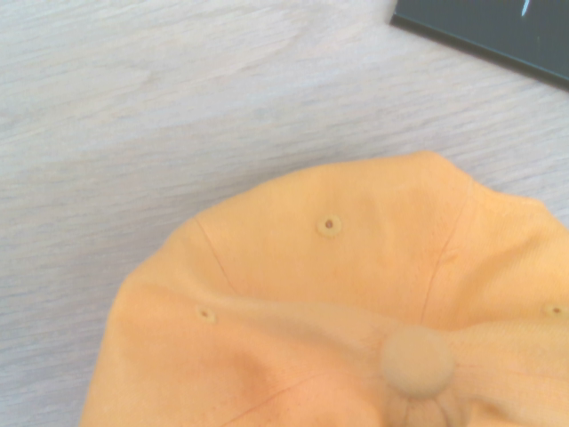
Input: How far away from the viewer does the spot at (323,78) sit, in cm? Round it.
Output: Looks like 21 cm.
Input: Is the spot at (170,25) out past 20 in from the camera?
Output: no
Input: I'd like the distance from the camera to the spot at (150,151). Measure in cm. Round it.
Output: Maybe 21 cm.
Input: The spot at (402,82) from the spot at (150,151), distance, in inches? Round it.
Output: Just about 4 in.
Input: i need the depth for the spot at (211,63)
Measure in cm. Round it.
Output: 21 cm.
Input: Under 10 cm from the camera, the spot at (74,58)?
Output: no
